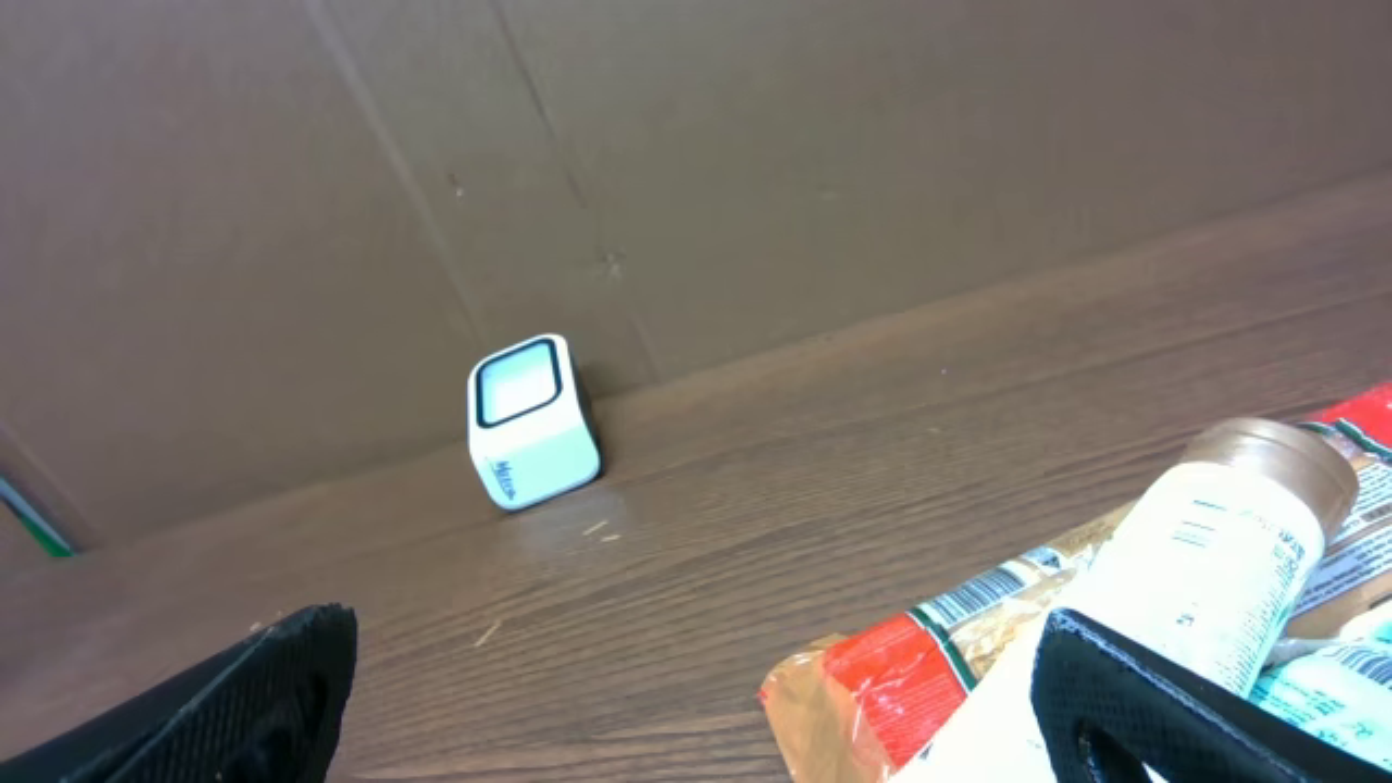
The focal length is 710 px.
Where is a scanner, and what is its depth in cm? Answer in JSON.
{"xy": [533, 420], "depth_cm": 53.0}
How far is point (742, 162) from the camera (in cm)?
57.0
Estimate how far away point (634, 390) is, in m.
0.671
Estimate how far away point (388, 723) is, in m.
0.389
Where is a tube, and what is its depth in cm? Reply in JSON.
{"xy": [1219, 533], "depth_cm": 22.2}
